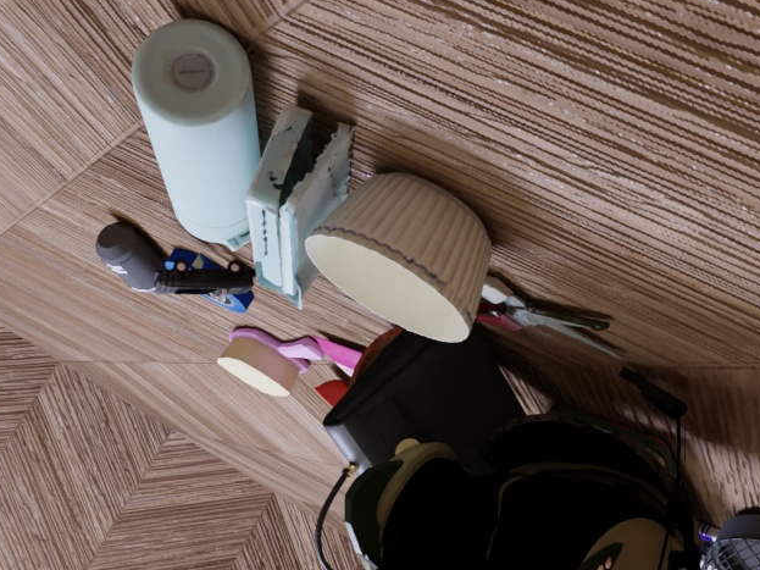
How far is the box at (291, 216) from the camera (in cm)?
72.6
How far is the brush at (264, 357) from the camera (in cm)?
127.8
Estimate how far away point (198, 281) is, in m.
1.034
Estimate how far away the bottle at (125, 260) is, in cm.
116.8
